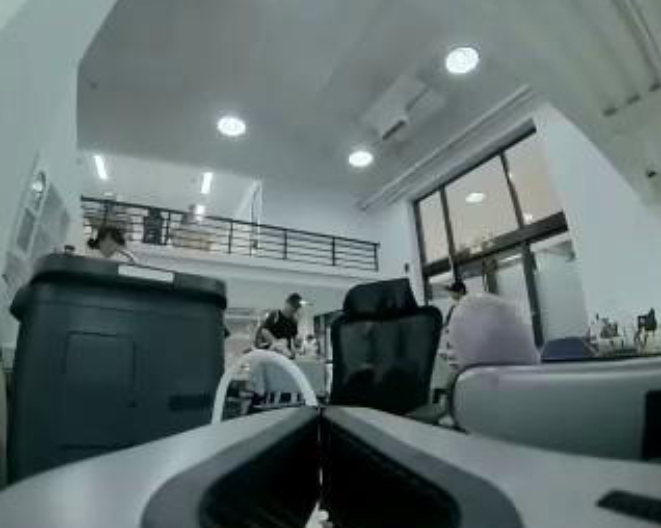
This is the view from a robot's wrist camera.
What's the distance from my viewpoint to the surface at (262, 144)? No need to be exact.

5.7 meters

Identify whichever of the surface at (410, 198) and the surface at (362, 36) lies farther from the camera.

the surface at (410, 198)

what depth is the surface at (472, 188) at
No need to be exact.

6.0 meters

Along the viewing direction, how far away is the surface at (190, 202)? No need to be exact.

5.8 meters

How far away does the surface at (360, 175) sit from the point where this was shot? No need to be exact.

6.7 meters

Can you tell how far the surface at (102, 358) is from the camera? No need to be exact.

0.6 meters

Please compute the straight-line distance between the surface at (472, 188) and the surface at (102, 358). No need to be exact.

6.6 meters

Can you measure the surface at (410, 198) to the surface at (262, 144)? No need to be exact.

3.6 meters

